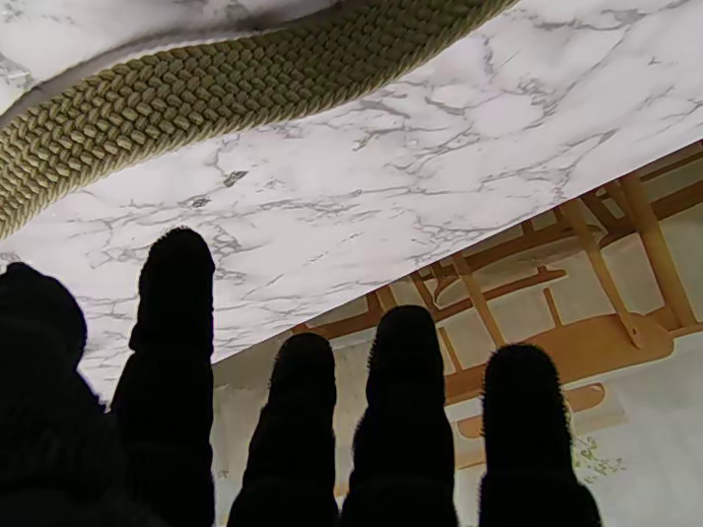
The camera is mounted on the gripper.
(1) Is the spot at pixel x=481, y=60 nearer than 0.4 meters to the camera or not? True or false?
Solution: true
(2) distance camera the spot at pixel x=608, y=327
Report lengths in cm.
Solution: 59.2 centimeters
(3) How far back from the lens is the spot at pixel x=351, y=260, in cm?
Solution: 42.2 centimeters
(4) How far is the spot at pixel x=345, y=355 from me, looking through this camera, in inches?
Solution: 26.7 inches
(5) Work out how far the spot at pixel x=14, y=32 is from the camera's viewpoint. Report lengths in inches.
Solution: 5.5 inches
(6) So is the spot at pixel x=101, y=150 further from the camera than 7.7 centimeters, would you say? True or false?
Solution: true
